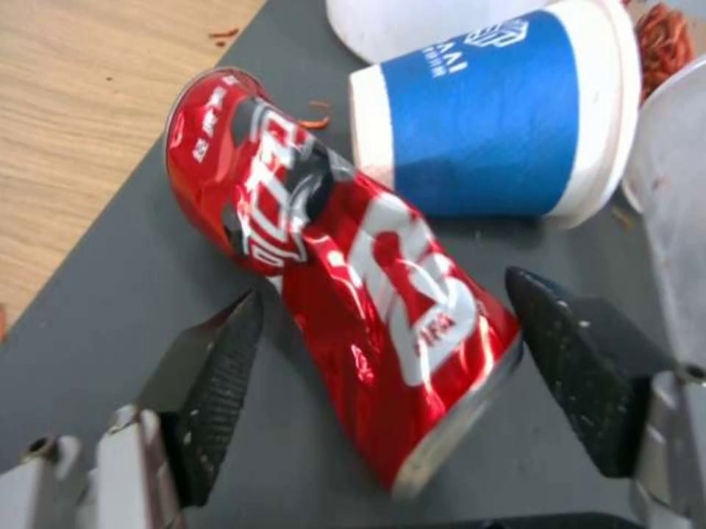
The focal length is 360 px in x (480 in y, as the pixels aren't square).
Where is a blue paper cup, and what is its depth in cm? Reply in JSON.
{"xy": [508, 118], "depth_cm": 15.4}
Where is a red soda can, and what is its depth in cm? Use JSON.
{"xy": [412, 346], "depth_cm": 9.8}
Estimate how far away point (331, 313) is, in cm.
11.6
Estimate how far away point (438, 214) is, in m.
0.184
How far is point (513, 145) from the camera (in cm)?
15.6
